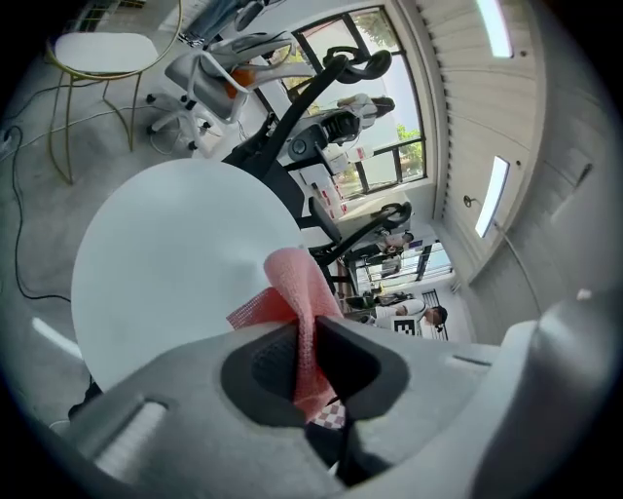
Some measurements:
In this image, the depth of the spot at (433, 207) is roughly 3.1 meters.
Between the spot at (422, 254) and the spot at (216, 322), the one closer to the camera is the spot at (216, 322).
Checking the spot at (414, 139) against the spot at (180, 216), the farther from the camera turns out to be the spot at (414, 139).
The depth of the spot at (438, 195) is 2.7 meters.
Going straight from the spot at (422, 254) to the spot at (433, 207) covers 1.6 meters.
The segment joining the spot at (438, 195) and the spot at (180, 216) has a length of 4.3 meters.
